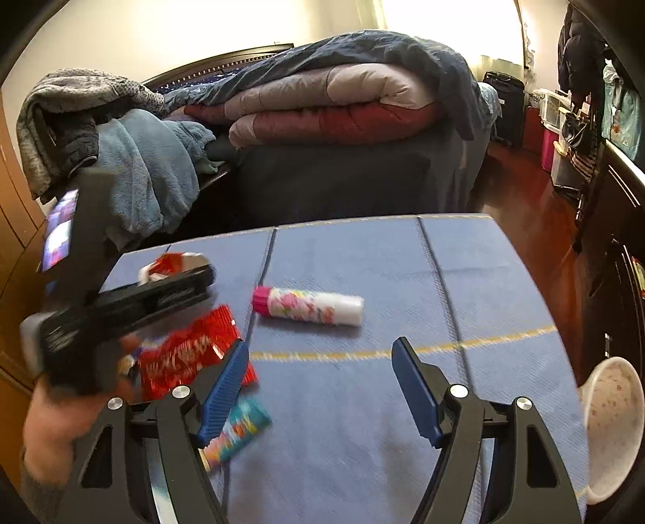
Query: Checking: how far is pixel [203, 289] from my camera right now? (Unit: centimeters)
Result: 20.5 centimeters.
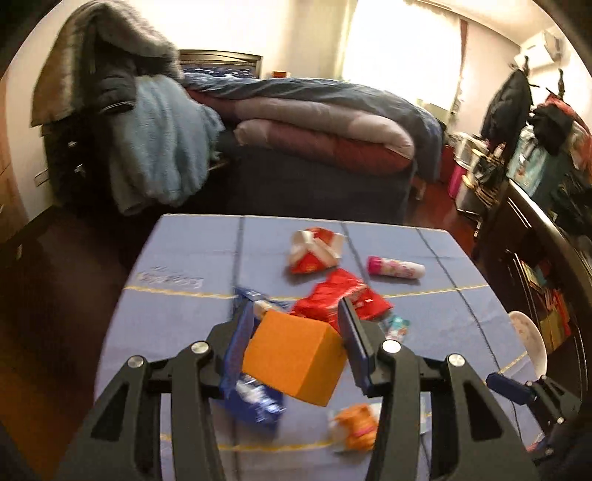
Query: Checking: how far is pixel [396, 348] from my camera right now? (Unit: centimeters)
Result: 7.1 centimeters.
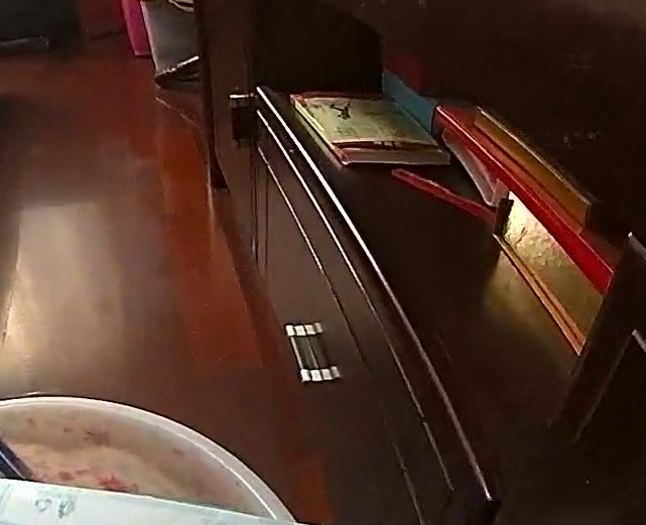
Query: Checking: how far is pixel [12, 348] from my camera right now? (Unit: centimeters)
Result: 87.3 centimeters.
